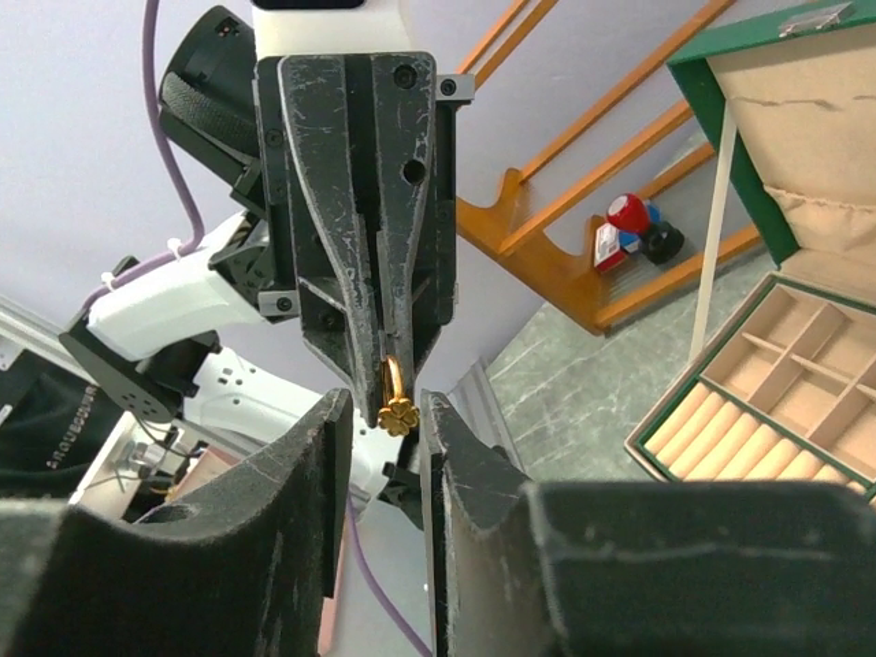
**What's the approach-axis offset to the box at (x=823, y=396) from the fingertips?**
about 118 mm

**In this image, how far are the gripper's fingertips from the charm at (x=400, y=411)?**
about 8 mm

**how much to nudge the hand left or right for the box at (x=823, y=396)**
258 mm right

